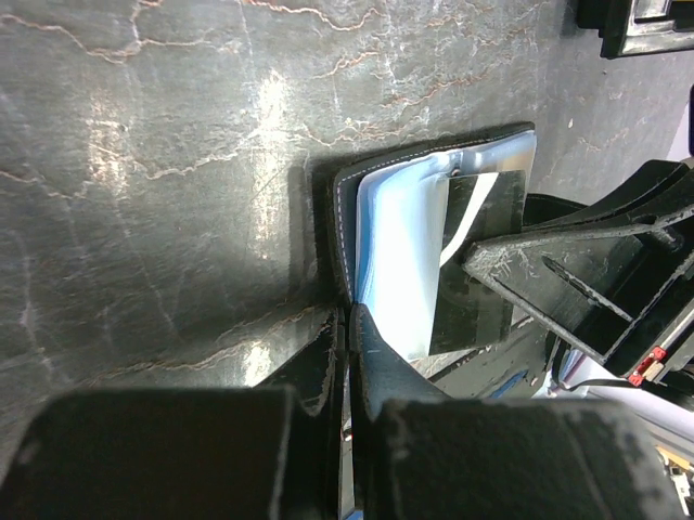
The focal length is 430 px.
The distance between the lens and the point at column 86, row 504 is 0.029 meters.
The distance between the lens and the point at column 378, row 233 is 0.148 meters.
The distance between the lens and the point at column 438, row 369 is 0.250 meters.
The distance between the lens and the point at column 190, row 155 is 0.100 meters.
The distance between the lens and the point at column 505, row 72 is 0.194 meters.
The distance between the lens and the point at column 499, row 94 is 0.196 meters.
